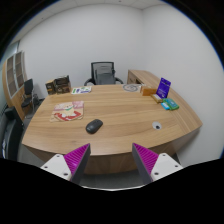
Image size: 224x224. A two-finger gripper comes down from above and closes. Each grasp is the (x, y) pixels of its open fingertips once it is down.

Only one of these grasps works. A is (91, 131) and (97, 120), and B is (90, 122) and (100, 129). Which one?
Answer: B

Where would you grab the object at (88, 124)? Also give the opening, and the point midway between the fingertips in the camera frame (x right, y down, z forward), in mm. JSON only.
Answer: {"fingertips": [[84, 127], [96, 133]], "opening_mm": 80, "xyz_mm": [-118, 103, 457]}

